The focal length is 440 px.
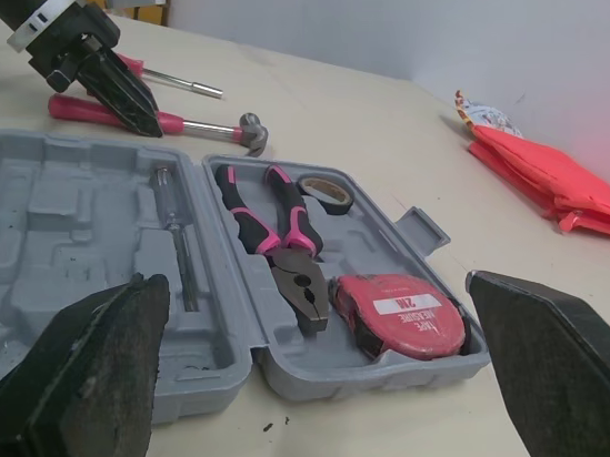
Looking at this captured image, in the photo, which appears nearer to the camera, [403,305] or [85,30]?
[403,305]

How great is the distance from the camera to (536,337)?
7.5 cm

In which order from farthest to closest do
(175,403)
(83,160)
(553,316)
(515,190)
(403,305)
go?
(515,190) > (83,160) > (403,305) > (175,403) > (553,316)

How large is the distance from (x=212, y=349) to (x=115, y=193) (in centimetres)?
12.2

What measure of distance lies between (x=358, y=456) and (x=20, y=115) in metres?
0.313

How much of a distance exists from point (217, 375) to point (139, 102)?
0.812ft

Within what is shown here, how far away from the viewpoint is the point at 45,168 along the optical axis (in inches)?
9.94

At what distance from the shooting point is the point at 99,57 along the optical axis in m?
0.305

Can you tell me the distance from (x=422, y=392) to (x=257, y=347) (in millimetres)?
87

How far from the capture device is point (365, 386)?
0.597 feet

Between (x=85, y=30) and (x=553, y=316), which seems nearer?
(x=553, y=316)

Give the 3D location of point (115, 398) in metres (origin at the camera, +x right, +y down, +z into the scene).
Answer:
(-0.029, 0.026, 0.065)

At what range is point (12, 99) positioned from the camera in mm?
323

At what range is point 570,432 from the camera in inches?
2.60

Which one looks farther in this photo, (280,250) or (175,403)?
(280,250)

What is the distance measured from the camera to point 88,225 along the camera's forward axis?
0.689ft

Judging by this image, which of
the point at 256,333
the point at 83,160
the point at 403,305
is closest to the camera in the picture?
the point at 256,333

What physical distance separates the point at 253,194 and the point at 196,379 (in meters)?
0.160

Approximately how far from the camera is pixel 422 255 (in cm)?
27.6

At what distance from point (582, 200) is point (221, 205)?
0.409 m

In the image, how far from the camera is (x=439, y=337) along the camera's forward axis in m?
0.208

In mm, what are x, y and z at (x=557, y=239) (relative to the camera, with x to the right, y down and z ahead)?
(256, 11, 447)

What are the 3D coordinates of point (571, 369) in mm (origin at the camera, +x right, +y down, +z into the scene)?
(40, 21, 66)
